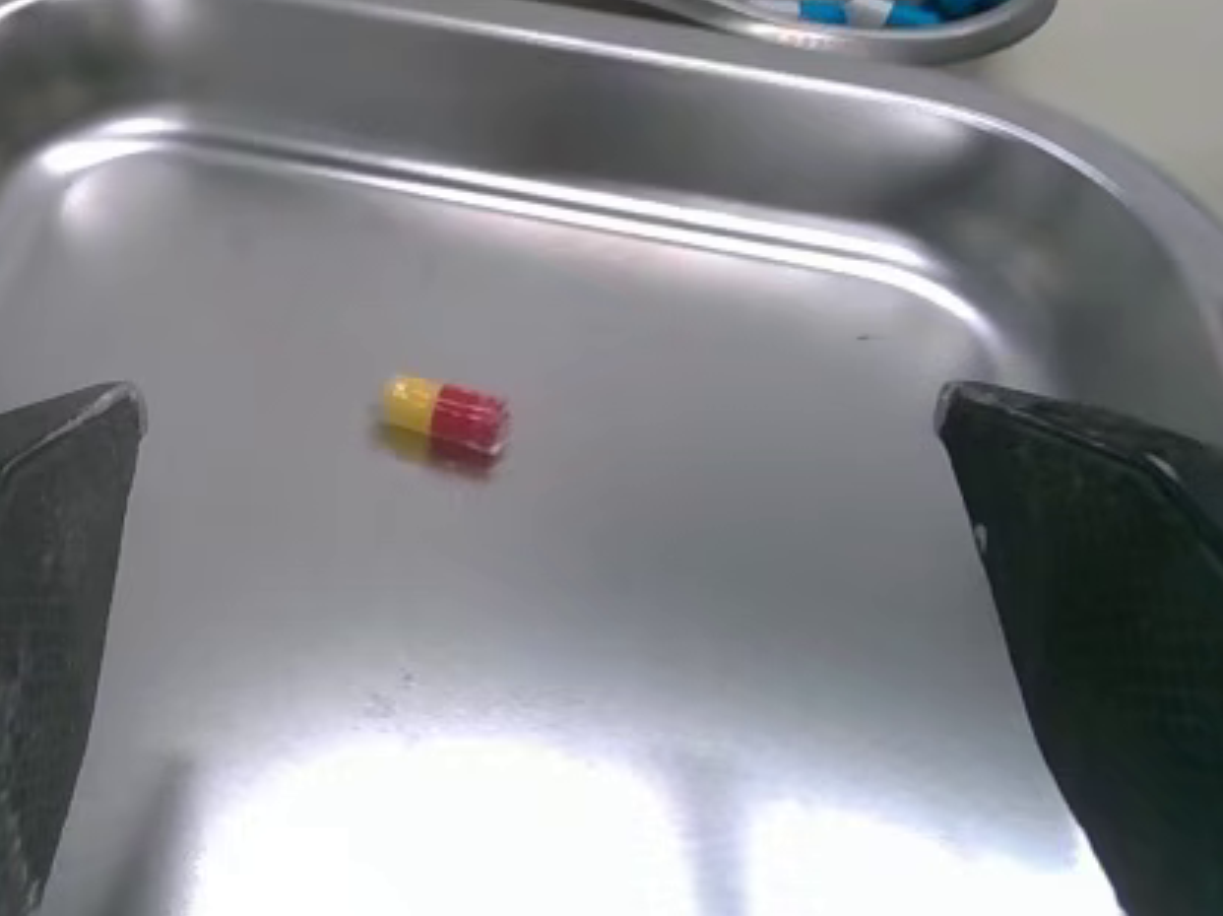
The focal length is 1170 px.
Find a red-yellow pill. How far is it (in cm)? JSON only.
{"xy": [459, 418], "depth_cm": 16.3}
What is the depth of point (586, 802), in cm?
13.2
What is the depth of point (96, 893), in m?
0.12
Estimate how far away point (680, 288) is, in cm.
19.0
